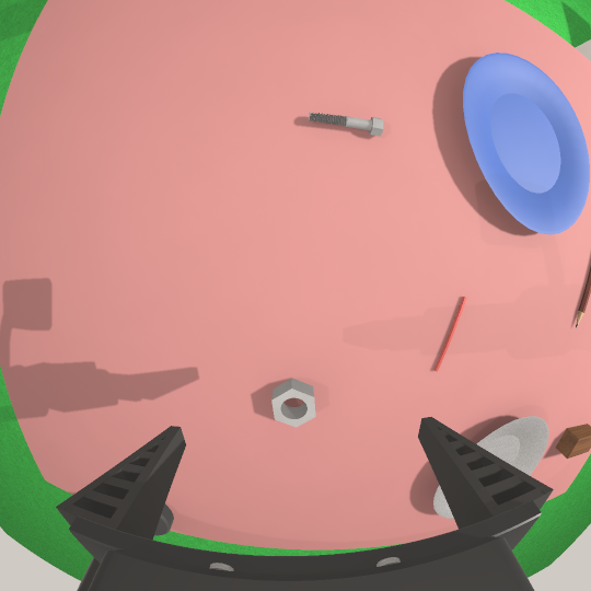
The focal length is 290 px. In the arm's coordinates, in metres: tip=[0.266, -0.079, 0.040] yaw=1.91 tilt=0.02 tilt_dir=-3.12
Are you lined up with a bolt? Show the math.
Bolt: pixel (351, 123)
Going straight down, the gripper lands at: (298, 334)
Offset right in the picture ≈ 0.042 m
Offset up in the picture ≈ 0.151 m
Picture right, in the arm's axes = (cos(yaw), sin(yaw)) = (cos(1.91), sin(1.91)) = (-0.333, 0.943)
Picture up, in the arm's axes = (-sin(yaw), cos(yaw)) = (-0.943, -0.333)
Move = offset right × picture right + offset up × picture up = 0.042 × (-0.333, 0.943) + 0.151 × (-0.943, -0.333) = (-0.156, -0.011) m
Target = tip + move = (0.266, -0.079) + (-0.156, -0.011) = (0.110, -0.090) m
Distance to move = √((-0.156)² + (-0.011)²) = 0.156 m
Lined up (within 0.02 m)? 0.156 ≥ 0.02, so no
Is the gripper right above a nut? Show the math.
Nut: pixel (289, 412)
Going straight down, the gripper lands at: (298, 334)
Offset right in the picture ≈ -0.009 m
Offset up in the picture ≈ -0.064 m
Picture right, in the arm's axes = (cos(yaw), sin(yaw)) = (cos(1.91), sin(1.91)) = (-0.333, 0.943)
Picture up, in the arm's axes = (-sin(yaw), cos(yaw)) = (-0.943, -0.333)
Move = offset right × picture right + offset up × picture up = -0.009 × (-0.333, 0.943) + (-0.064) × (-0.943, -0.333) = (0.063, 0.013) m
Target = tip + move = (0.266, -0.079) + (0.063, 0.013) = (0.329, -0.066) m
Distance to move = √(0.063² + 0.013²) = 0.064 m
Lined up (within 0.02 m)? 0.064 ≥ 0.02, so no
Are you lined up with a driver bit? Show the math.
Driver bit: pixel (451, 333)
Going straight down, the gripper lands at: (298, 334)
Offset right in the picture ≈ 0.124 m
Offset up in the picture ≈ -0.006 m
Picture right, in the arm's axes = (cos(yaw), sin(yaw)) = (cos(1.91), sin(1.91)) = (-0.333, 0.943)
Picture up, in the arm's axes = (-sin(yaw), cos(yaw)) = (-0.943, -0.333)
Move = offset right × picture right + offset up × picture up = 0.124 × (-0.333, 0.943) + (-0.006) × (-0.943, -0.333) = (-0.036, 0.119) m
Target = tip + move = (0.266, -0.079) + (-0.036, 0.119) = (0.230, 0.040) m
Distance to move = √((-0.036)² + 0.119²) = 0.124 m
Lined up (within 0.02 m)? 0.124 ≥ 0.02, so no
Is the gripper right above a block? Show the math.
Block: pixel (577, 440)
Going straight down, the gripper lands at: (298, 334)
Offset right in the picture ≈ 0.372 m
Offset up in the picture ≈ -0.180 m
Picture right, in the arm's axes = (cos(yaw), sin(yaw)) = (cos(1.91), sin(1.91)) = (-0.333, 0.943)
Picture up, in the arm's axes = (-sin(yaw), cos(yaw)) = (-0.943, -0.333)
Move = offset right × picture right + offset up × picture up = 0.372 × (-0.333, 0.943) + (-0.180) × (-0.943, -0.333) = (0.046, 0.411) m
Target = tip + move = (0.266, -0.079) + (0.046, 0.411) = (0.312, 0.332) m
Distance to move = √(0.046² + 0.411²) = 0.414 m
Lined up (within 0.02 m)? 0.414 ≥ 0.02, so no
